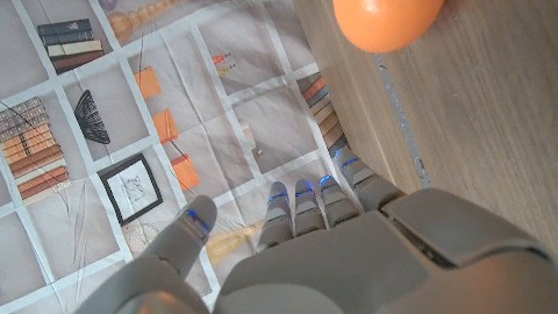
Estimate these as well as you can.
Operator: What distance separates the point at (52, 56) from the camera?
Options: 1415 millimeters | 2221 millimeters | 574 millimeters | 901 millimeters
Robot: 574 millimeters
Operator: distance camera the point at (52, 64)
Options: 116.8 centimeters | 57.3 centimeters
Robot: 57.3 centimeters
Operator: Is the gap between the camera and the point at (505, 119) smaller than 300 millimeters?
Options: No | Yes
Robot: Yes
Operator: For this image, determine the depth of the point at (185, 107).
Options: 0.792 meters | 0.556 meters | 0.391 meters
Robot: 0.556 meters
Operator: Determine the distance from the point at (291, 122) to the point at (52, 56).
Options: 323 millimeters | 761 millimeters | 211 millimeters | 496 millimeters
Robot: 496 millimeters
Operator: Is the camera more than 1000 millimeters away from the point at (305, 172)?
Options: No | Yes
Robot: No
